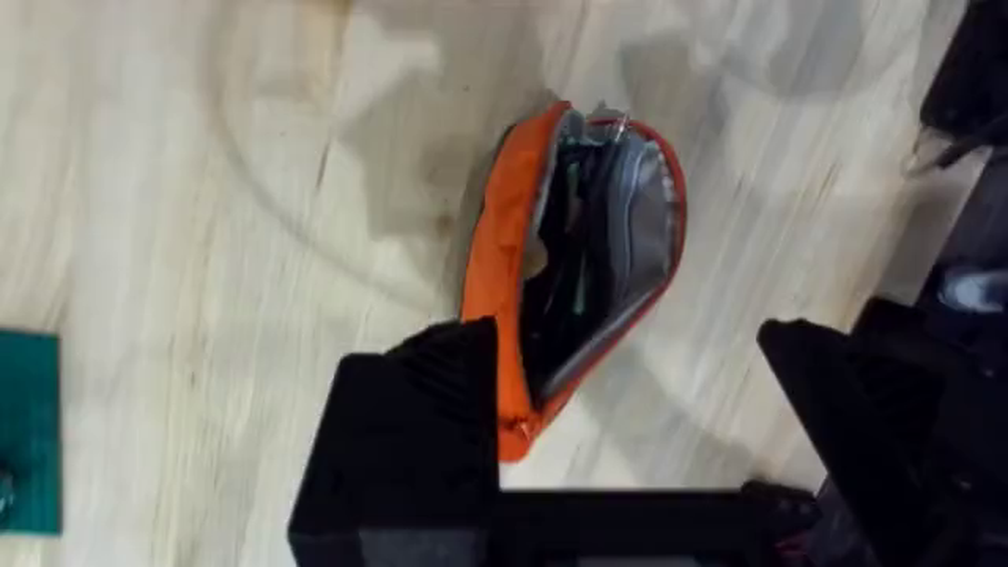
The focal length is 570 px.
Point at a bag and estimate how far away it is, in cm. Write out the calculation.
Position in the image: (578, 237)
Edge pixels: (469, 264), (646, 309)
Apparent span = √((646 - 469)² + (309 - 264)²) = 183 px
True span ≈ 10.6 cm
Distance from the camera = focal length × true span / apparent span = 570 × 10.6 / 183 = 33.0 cm
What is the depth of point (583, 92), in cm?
36.5
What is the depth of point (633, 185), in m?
0.334
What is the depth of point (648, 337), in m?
0.426
